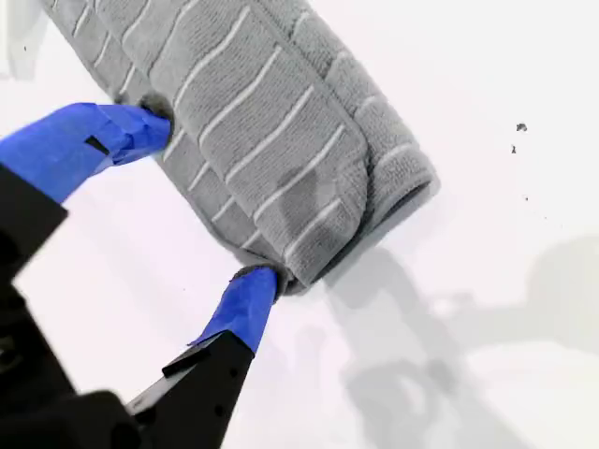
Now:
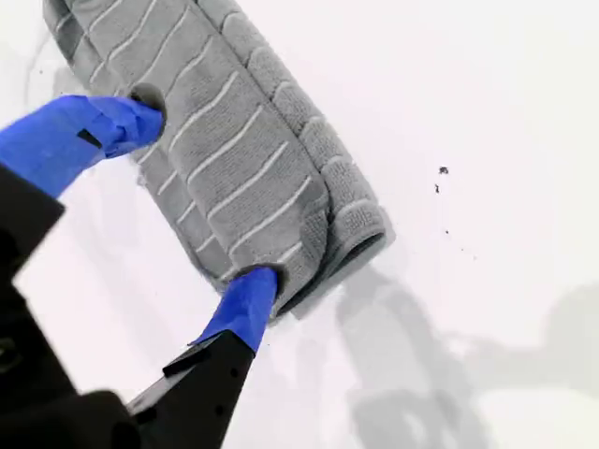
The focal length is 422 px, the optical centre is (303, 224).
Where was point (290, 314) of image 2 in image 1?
[322, 282]
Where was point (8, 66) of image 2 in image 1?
out of view
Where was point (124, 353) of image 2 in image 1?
[139, 332]
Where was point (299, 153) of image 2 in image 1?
[328, 99]
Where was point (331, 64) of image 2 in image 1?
out of view
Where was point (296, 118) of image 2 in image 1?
[321, 55]
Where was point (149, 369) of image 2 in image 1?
[169, 346]
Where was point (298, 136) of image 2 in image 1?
[324, 77]
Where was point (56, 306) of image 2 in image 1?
[55, 289]
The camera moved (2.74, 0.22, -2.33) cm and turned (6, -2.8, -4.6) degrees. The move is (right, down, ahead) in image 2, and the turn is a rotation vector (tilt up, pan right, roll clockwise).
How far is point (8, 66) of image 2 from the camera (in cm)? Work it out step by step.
Match in image 1: out of view, so can't triangulate
Depth: about 41.9 cm
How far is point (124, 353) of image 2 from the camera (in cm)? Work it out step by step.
Match in image 1: (139, 332)
Lens distortion: small
With the camera's turn undone = (139, 332) rotated by (-6, 2.8, 4.6) degrees = (148, 365)
Shift in x = 148 - 124 = 24 px
Pixels from centre = 148 - 303 = -155 px
Depth = (focal length * move right - pixels from centre * move ahead) / shift = (422 * 2.74 - (-155) * (-2.33)) / 24 = (1156.28 - 361.15) / 24 = 795.13 / 24 = 33.1 cm
